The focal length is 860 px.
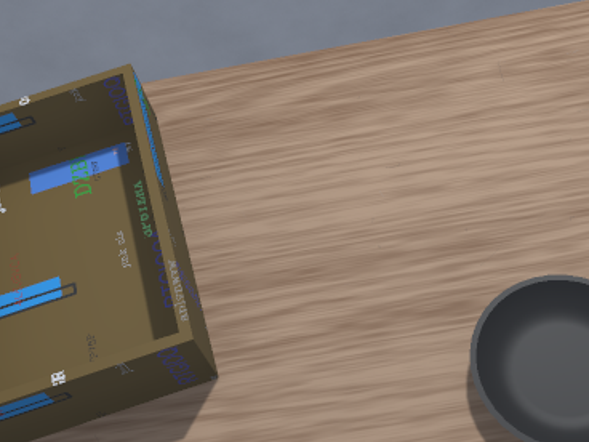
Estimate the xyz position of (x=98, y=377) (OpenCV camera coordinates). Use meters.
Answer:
(-0.093, 0.073, 0.412)

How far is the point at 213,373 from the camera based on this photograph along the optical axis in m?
0.445

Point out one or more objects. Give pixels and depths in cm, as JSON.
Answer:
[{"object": "bin", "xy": [56, 260], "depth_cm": 50.1}, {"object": "bowl", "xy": [565, 364], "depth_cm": 42.1}]

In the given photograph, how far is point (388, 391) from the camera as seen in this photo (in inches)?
17.05

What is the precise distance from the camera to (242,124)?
0.533 m

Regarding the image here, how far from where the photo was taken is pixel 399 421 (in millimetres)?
425

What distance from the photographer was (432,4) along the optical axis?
80.0 cm

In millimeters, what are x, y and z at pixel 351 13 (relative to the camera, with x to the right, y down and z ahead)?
(54, -195, 798)

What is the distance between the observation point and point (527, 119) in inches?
19.73

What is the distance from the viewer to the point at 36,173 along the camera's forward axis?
536 mm

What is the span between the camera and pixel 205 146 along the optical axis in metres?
0.529
